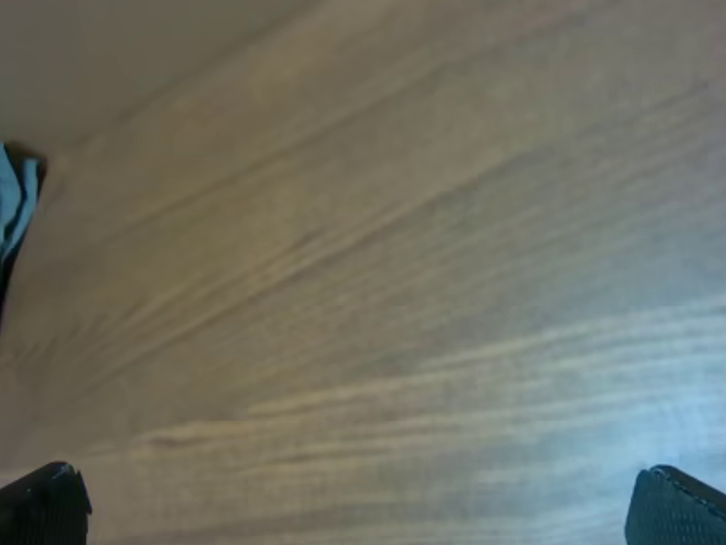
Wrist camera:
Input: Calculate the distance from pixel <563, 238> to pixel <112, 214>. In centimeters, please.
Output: About 45.3 centimeters.
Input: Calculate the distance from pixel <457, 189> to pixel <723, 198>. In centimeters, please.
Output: About 15.1 centimeters.
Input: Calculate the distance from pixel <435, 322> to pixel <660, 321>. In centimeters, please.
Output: About 12.2 centimeters.
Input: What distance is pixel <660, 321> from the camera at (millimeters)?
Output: Around 290 millimeters.
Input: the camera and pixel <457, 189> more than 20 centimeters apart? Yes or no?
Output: Yes
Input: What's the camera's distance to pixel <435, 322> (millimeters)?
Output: Depth: 354 millimeters.
